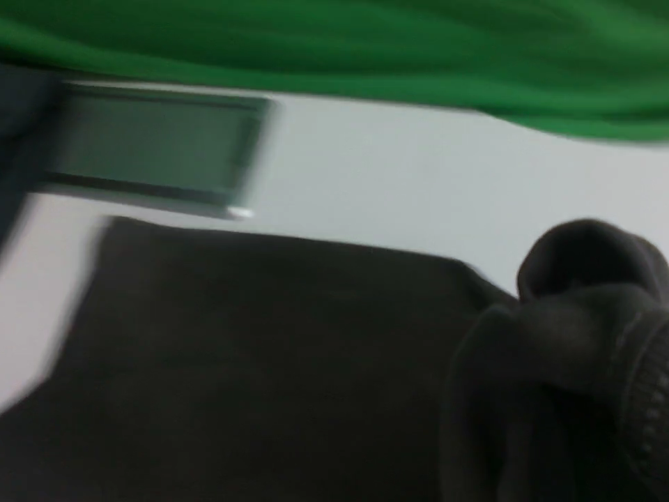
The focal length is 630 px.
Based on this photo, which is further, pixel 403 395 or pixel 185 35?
pixel 185 35

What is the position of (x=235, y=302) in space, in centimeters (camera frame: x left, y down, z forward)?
(7.2, 3.8, 45.9)

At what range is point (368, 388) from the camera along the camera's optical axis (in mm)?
399

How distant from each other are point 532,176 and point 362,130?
136mm

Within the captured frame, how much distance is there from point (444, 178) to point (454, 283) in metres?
0.083

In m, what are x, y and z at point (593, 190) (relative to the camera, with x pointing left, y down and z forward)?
(-0.173, -0.040, 0.416)

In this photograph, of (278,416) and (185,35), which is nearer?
(278,416)

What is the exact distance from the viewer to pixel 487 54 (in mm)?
459

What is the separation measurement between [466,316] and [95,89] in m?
0.408

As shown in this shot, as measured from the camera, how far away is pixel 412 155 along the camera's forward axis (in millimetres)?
469

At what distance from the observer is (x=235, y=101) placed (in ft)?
1.770

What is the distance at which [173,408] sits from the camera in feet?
1.435

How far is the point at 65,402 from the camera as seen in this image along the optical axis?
1.536ft

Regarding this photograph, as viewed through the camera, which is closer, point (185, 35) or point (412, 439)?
point (412, 439)

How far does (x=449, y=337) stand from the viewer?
0.395 metres

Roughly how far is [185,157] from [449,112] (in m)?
0.218

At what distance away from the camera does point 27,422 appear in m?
0.472

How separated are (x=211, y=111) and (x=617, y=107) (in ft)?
1.050

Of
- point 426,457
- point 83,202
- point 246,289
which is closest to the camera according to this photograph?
point 426,457

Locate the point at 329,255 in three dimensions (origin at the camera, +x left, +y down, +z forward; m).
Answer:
(0.003, 0.003, 0.453)

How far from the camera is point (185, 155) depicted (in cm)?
53.1

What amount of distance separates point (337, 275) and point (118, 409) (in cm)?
18.1

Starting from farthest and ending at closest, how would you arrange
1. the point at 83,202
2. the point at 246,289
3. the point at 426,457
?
the point at 83,202 > the point at 246,289 > the point at 426,457
